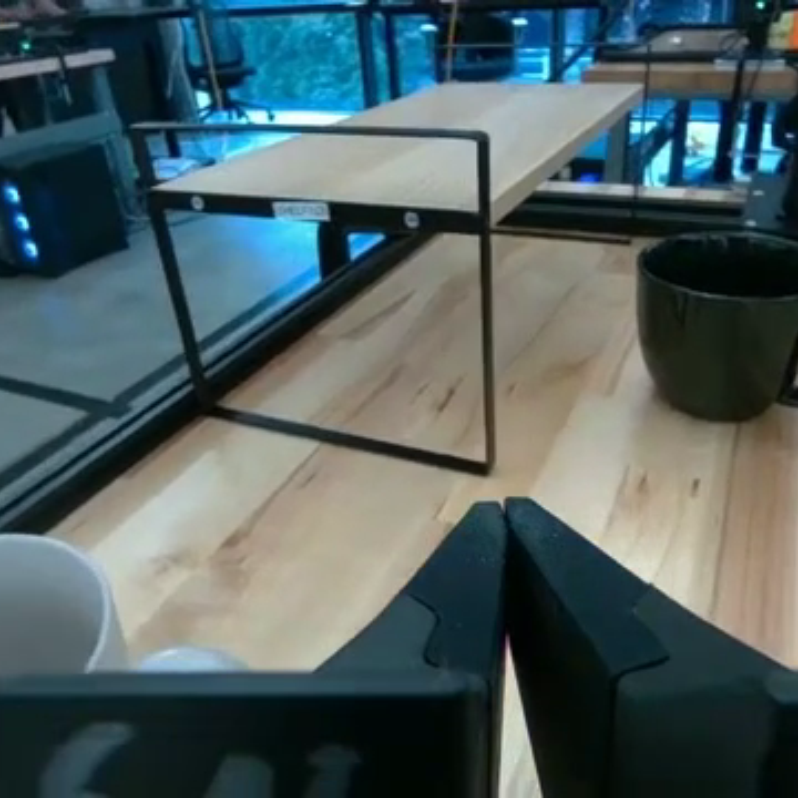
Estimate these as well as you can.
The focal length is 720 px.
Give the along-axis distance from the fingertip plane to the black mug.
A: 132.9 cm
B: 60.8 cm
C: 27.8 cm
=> C
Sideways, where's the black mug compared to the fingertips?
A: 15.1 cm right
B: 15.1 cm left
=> A
